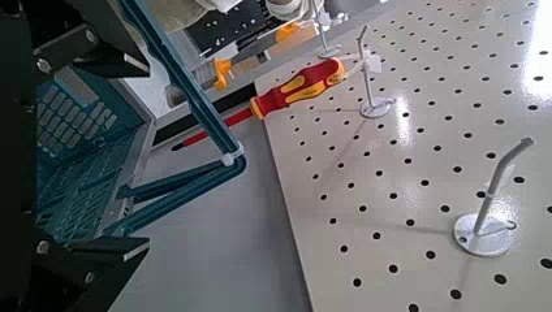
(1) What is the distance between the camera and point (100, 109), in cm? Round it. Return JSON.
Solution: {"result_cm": 32}
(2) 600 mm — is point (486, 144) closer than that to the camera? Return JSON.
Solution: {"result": true}
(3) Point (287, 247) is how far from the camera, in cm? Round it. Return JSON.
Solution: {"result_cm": 29}
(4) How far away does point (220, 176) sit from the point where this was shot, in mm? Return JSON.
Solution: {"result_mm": 209}
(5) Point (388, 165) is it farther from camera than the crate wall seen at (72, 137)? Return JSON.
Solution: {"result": false}
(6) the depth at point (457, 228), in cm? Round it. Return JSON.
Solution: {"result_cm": 21}
